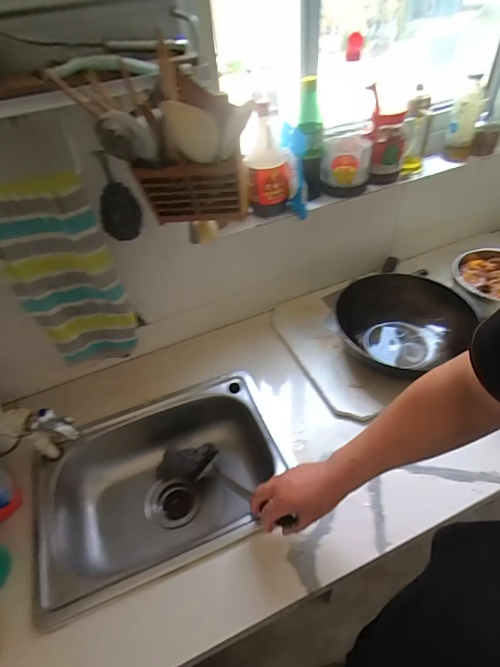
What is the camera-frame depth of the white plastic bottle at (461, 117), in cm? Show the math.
Edges: (477, 73), (452, 161)
Actual size across the line of sight ≈ 22.2 cm
Size in pixels = √((477 − 452)² + (161 − 73)²) = 91 px
Focal length ≈ 390 px
Distance = focal length × actual size ÷ size in pixels = 390 × 22.2 ÷ 91 = 95.1 cm
